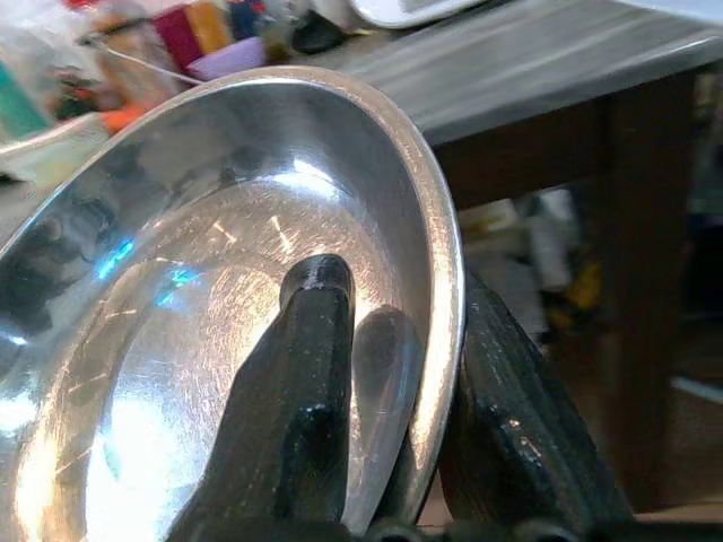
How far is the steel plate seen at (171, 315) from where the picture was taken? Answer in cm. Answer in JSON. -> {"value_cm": 15.8}
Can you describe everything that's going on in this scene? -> Two dark gripper fingers pinch the rim of a shiny, scratched metal dish that is tilted toward the camera. Behind it is a table with a grey top and dark wooden supports, with a blurry jumble of colourful items at the upper left. More clutter sits in the shadows underneath the table.
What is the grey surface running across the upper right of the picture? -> It's the top of a table, with a dark wooden frame beneath it.
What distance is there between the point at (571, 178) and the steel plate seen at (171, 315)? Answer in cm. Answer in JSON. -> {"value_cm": 33.8}
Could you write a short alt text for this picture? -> A robot gripper with dark fingers holds a shiny metal dish by its rim beside a cluttered table.
